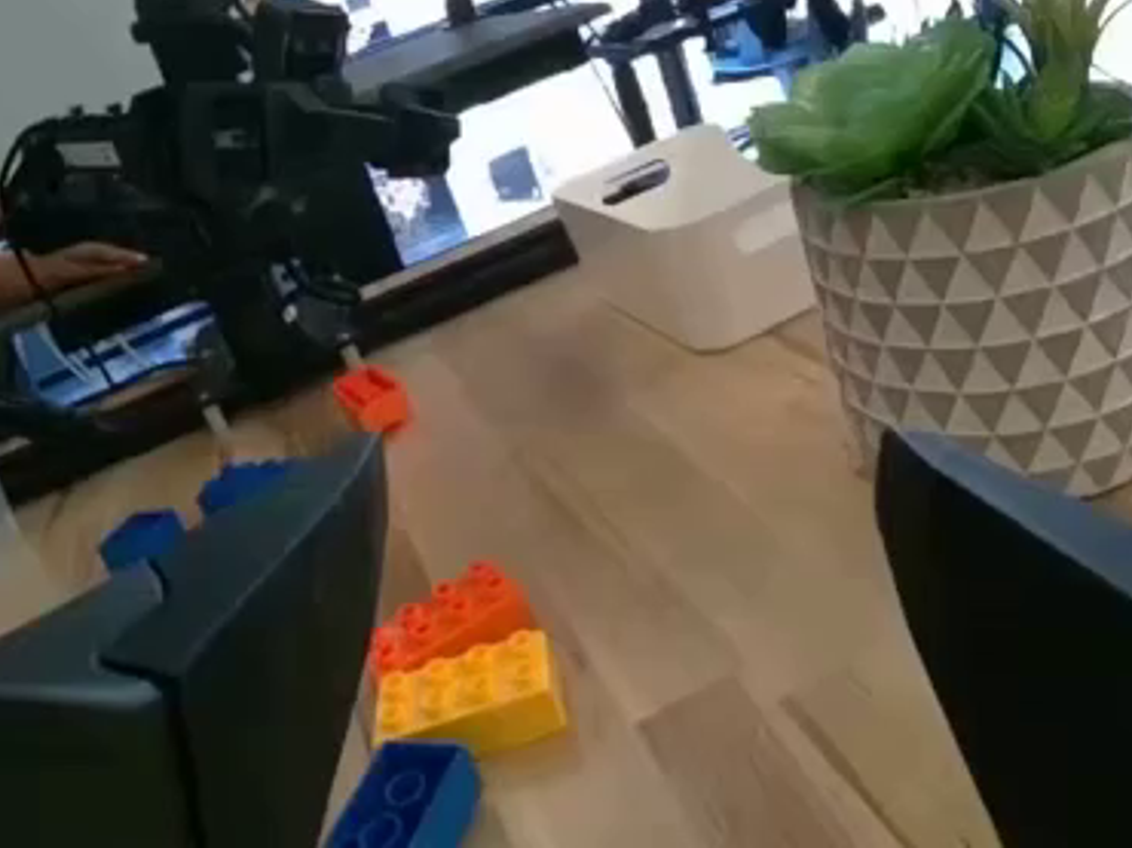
(1) Before I do anything, I need to know how wide the yellow-orange brick near column 478, row 699 is.
Solution: roughly 3.3 centimeters
(2) Give the depth of the yellow-orange brick near column 478, row 699 relative to the camera.
Solution: roughly 33.7 centimeters
(3) Whats the length of the yellow-orange brick near column 478, row 699
Solution: roughly 6.4 centimeters
